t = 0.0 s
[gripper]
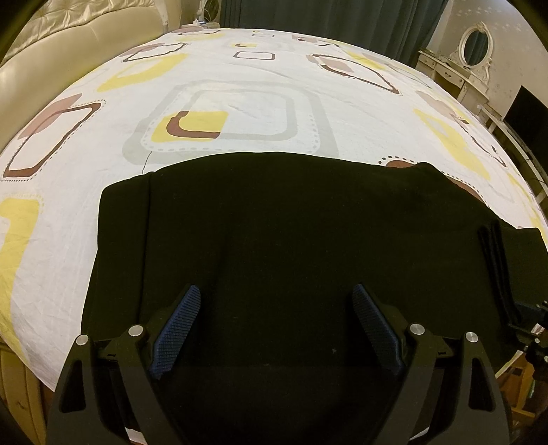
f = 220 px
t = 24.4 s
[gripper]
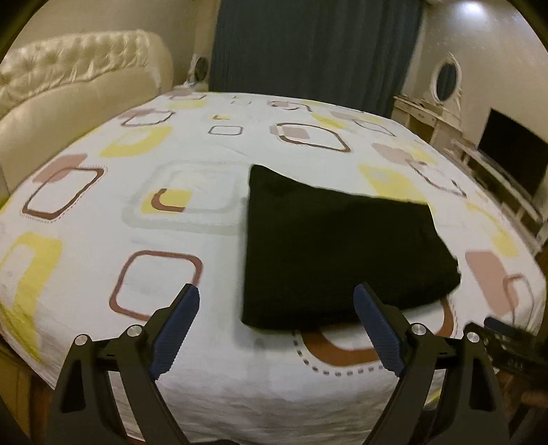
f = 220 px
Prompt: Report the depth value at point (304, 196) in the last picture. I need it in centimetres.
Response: About 29.8 cm.

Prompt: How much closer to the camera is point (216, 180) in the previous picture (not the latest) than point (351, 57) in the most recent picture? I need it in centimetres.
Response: 202.1 cm.

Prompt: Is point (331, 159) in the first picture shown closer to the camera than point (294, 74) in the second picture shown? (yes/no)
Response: Yes.

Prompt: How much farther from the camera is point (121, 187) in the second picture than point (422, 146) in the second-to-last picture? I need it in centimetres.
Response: 8.4 cm.

